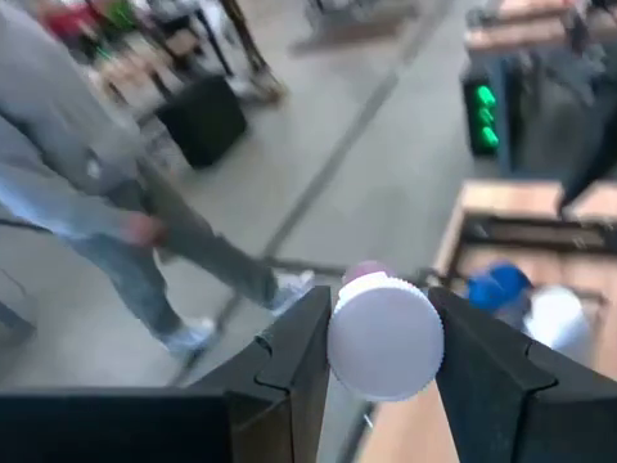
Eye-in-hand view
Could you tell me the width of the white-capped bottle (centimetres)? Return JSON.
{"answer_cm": 2.5}
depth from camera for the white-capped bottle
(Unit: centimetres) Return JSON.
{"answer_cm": 8.9}
